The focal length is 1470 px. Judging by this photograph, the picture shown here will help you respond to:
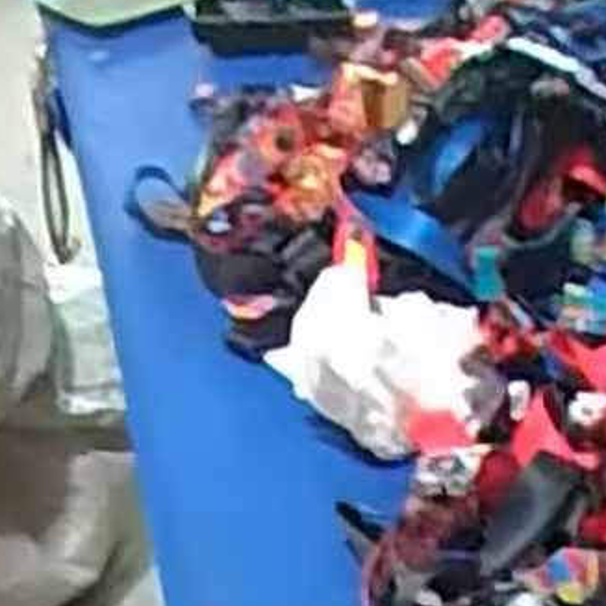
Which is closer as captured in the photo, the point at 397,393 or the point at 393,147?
the point at 397,393

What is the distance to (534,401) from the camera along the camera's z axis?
582mm

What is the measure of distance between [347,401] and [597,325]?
111 mm

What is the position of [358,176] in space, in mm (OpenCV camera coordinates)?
(28, -63, 742)

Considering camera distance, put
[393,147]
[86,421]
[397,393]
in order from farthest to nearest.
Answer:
1. [86,421]
2. [393,147]
3. [397,393]

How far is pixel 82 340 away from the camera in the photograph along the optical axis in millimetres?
1629

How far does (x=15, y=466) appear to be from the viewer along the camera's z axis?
1555mm

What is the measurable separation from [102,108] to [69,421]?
613 millimetres

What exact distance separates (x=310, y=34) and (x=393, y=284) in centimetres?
36.2

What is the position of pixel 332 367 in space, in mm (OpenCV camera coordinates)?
(12, 27, 610)

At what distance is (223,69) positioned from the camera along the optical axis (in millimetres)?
973

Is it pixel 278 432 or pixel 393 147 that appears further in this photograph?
pixel 393 147

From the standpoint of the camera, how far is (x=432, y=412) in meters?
0.61

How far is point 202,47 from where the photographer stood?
0.99 metres

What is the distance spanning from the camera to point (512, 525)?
0.52m

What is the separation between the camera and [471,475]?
52.4 centimetres

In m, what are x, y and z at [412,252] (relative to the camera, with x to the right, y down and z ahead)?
(0.052, -0.024, 0.694)

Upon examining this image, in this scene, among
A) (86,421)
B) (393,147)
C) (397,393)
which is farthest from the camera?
(86,421)

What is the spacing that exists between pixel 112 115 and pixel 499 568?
1.822ft

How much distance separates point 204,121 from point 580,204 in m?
0.27

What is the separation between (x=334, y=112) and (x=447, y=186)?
0.318 feet

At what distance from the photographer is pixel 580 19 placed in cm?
79.1
